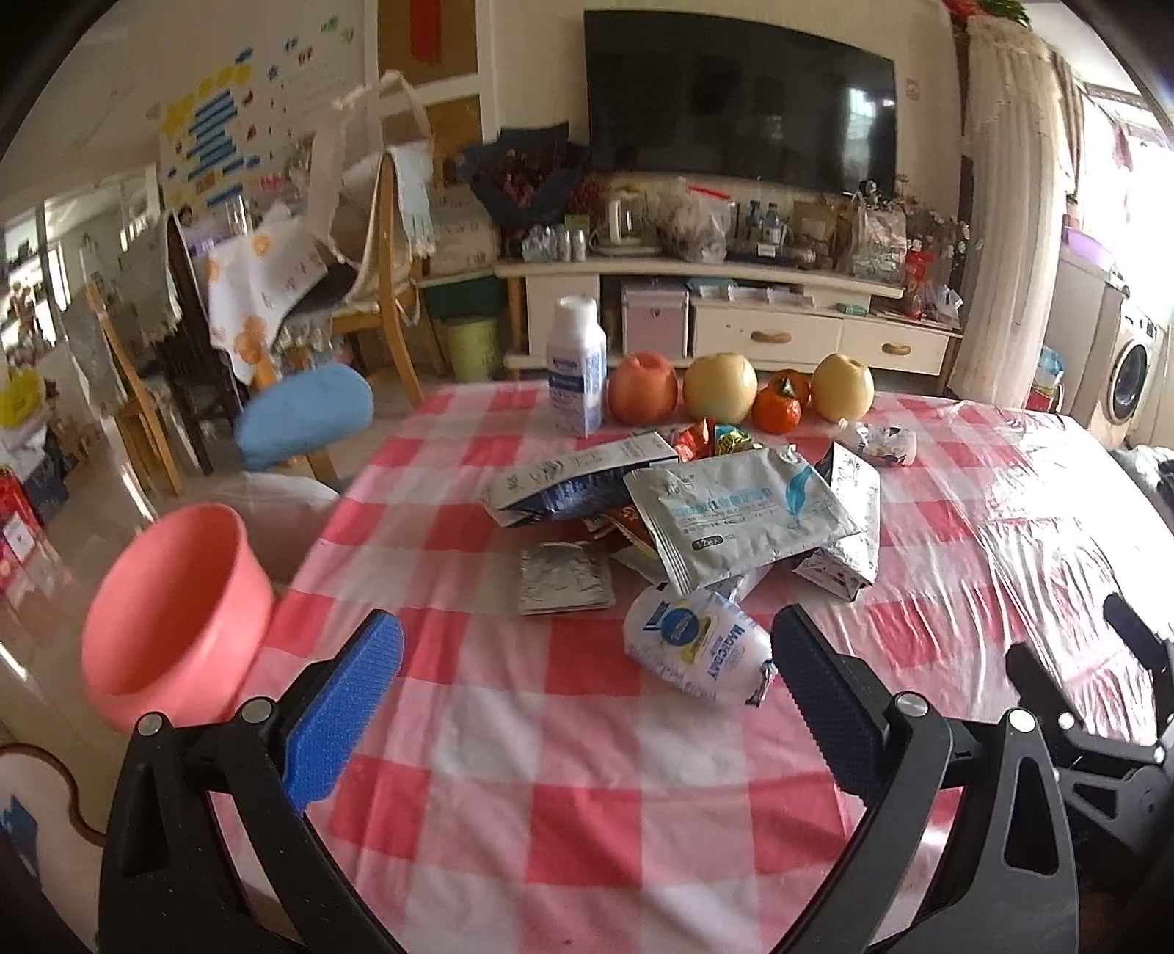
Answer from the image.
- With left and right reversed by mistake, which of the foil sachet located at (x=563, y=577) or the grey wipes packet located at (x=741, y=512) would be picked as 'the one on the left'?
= the grey wipes packet
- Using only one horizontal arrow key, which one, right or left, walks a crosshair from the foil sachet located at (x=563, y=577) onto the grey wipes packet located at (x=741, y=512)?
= right
